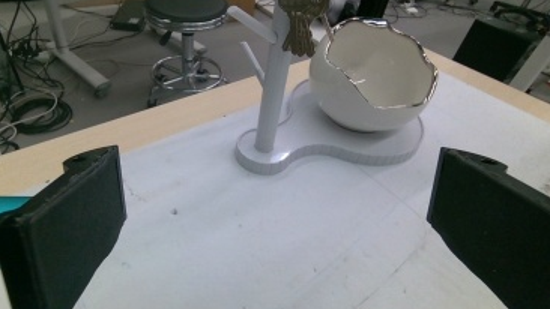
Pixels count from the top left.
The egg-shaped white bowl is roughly 5.0 inches across.
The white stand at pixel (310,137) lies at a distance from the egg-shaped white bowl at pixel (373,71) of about 5.0 inches.
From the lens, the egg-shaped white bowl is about 15.8 inches away.
